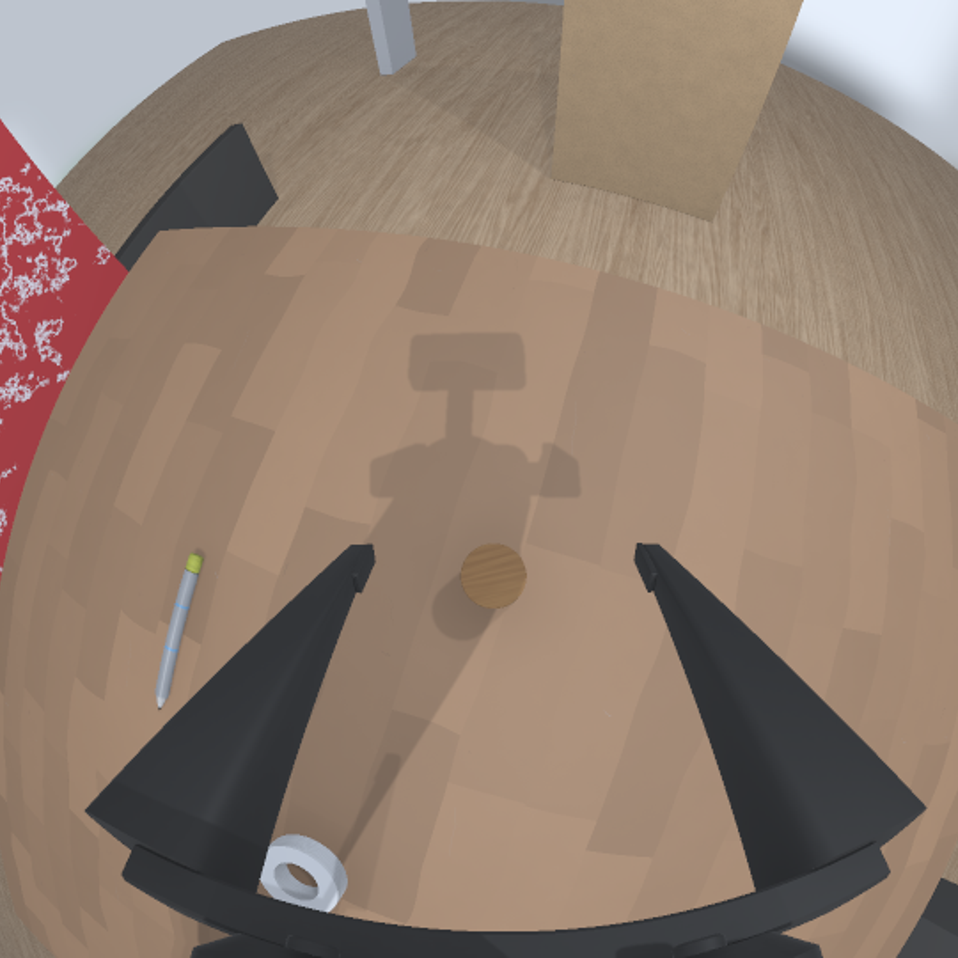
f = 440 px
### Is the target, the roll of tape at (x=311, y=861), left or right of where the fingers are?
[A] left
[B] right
[A]

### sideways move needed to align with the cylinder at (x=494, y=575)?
Left 0.2 in.

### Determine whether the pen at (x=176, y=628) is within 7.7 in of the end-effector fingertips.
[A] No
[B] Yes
[A]

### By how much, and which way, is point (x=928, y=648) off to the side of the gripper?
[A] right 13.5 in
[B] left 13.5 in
[A]

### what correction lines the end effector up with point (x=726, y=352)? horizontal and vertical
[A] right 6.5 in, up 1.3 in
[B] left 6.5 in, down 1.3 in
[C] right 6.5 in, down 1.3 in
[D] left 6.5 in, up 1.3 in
[A]

